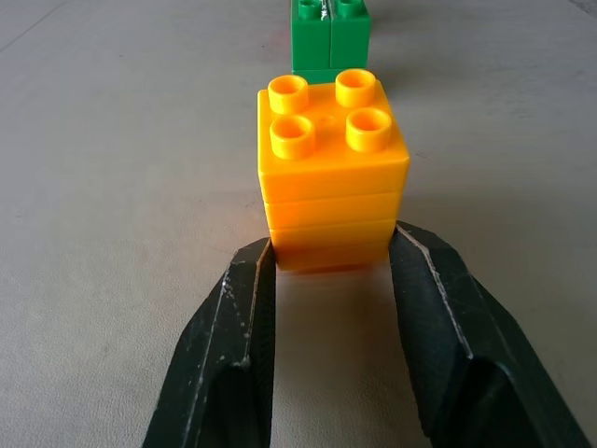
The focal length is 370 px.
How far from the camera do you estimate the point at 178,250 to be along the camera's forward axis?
0.111 meters

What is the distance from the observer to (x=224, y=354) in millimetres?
65

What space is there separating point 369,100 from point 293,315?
0.056 meters

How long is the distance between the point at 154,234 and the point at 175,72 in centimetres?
11.4

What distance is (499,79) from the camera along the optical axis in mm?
175

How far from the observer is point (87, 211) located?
0.125 metres

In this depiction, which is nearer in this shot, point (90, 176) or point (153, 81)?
point (90, 176)

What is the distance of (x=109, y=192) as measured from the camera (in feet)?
0.430

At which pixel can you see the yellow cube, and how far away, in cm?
(330, 172), 8.0 cm

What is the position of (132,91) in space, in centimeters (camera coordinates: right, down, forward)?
(-8.1, -6.6, 18.1)

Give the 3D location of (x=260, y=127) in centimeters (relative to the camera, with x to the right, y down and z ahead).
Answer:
(-0.9, -2.4, 9.2)

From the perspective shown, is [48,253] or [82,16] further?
[82,16]

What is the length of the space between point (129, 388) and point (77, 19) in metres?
0.275

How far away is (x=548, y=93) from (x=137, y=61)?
20.9cm

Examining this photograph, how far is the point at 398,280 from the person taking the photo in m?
0.093

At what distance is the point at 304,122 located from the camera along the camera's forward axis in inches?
3.23

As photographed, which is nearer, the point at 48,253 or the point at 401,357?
the point at 401,357

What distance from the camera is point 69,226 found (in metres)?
0.121
